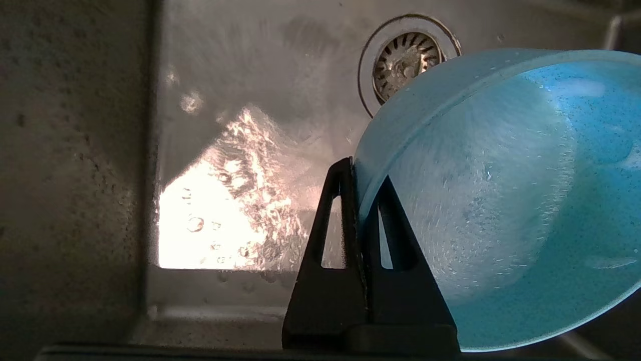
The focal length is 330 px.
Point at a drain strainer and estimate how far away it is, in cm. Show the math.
Pixel: (412, 43)
Opposite edges: (358, 84), (442, 24)
Size in the image = √((442 − 358)² + (84 − 24)²) = 103 px
Real size ≈ 10.2 cm
Depth = focal length × real size / size in the image = 330 × 10.2 / 103 = 32.7 cm
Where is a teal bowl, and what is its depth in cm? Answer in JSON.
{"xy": [502, 142], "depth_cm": 14.1}
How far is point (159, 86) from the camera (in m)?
0.266
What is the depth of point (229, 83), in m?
0.281
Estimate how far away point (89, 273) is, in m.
0.191
